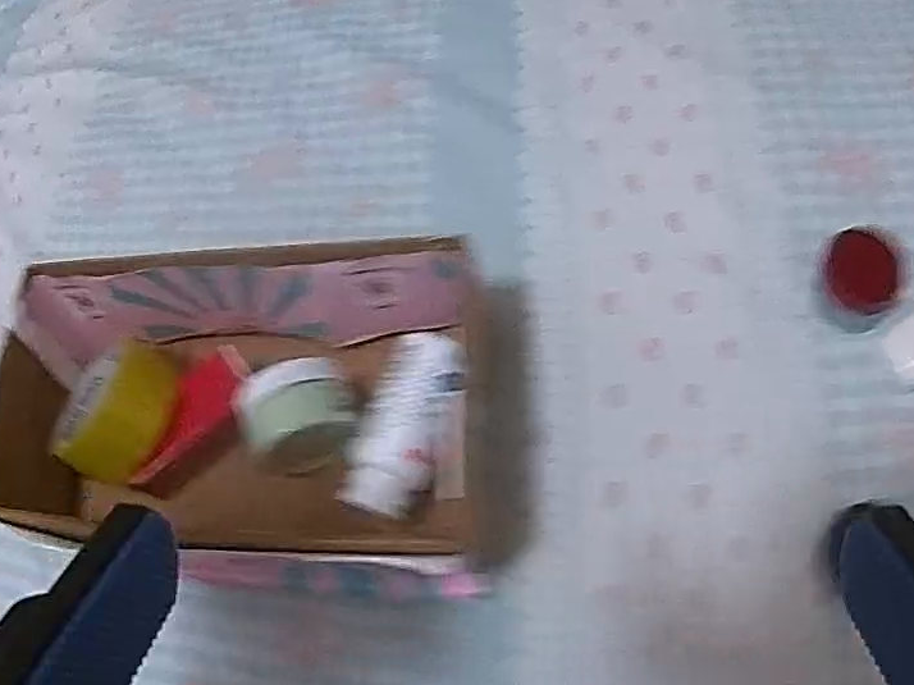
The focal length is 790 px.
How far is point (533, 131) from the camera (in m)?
0.55
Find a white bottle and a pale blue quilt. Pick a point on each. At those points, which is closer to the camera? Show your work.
White bottle: at (407, 420), depth ≈ 42.0 cm
Pale blue quilt: at (631, 81), depth ≈ 55.4 cm
Depths: 42.0 < 55.4
Answer: white bottle
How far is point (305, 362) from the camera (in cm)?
43.4
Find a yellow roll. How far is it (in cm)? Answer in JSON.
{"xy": [119, 407], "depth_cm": 43.6}
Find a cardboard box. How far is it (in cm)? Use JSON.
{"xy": [30, 439], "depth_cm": 44.0}
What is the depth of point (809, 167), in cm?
49.8
